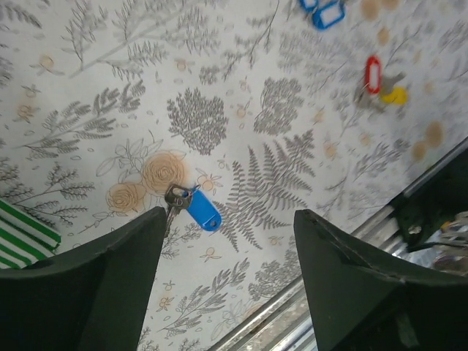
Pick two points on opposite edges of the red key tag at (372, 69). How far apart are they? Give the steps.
True size ≈ 5.0 cm
Opposite edges: (372, 55), (372, 94)
Apparent size = 94 - 55 = 39 px
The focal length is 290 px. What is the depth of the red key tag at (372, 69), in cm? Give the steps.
Distance from the camera = focal length × true size / apparent size = 290 × 5.0 / 39 = 37.2 cm
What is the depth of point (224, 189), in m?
0.287
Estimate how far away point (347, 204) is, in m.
0.353
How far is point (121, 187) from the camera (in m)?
0.249
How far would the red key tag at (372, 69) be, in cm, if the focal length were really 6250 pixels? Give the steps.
Distance from the camera = focal length × true size / apparent size = 6250 × 5.0 / 39 = 801.3 cm
